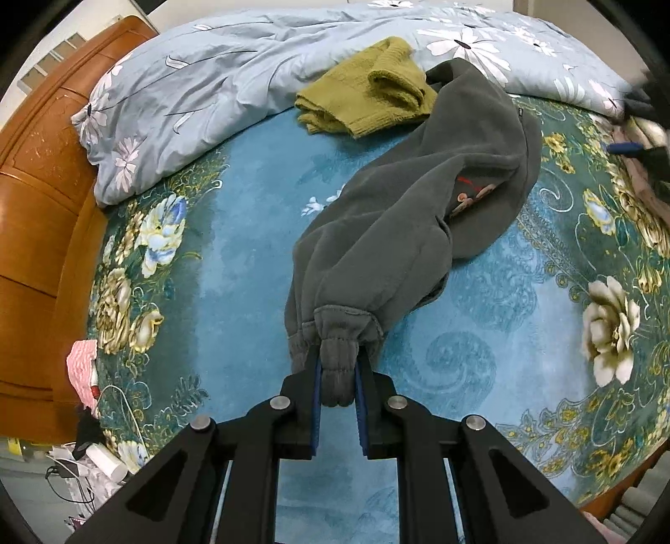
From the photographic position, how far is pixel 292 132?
0.461 m

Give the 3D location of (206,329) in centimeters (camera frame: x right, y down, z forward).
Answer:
(-21.0, 7.4, 37.9)

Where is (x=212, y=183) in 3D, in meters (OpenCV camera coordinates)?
(-0.266, -0.217, 0.480)

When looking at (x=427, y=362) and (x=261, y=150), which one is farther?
(x=261, y=150)

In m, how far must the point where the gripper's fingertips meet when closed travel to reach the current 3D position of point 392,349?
0.185

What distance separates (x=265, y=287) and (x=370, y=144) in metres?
0.301

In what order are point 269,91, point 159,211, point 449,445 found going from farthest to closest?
point 159,211 > point 269,91 > point 449,445

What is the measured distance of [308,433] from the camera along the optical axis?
0.069m

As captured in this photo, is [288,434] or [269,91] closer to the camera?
[288,434]

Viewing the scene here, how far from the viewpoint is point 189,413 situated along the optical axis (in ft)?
1.121

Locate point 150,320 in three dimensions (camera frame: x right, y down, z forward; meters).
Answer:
(-0.378, 0.075, 0.424)

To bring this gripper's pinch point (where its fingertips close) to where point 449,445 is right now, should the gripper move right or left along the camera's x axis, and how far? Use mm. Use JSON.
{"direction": "right", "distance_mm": 36}

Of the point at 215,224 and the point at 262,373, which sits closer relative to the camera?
the point at 262,373

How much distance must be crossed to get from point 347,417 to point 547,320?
28.7cm

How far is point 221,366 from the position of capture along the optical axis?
35.2 cm

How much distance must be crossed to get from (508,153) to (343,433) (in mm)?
413

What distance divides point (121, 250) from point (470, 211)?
79.9 centimetres

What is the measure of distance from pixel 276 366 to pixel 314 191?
276mm

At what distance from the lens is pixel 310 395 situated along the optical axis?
3.37 inches

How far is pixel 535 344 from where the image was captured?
0.244 m

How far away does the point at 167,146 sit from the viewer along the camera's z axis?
490 millimetres

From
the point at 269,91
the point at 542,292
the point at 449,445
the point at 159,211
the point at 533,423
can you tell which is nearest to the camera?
the point at 449,445

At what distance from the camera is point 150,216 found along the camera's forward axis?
521 millimetres

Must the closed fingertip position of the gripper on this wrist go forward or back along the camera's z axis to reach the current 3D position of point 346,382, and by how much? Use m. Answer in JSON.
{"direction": "back", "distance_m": 0.025}

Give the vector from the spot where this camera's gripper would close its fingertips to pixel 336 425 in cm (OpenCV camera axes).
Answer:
(0.2, 14.2, 15.7)

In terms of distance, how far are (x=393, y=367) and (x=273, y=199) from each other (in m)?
0.329

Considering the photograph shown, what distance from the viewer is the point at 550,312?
0.810 ft
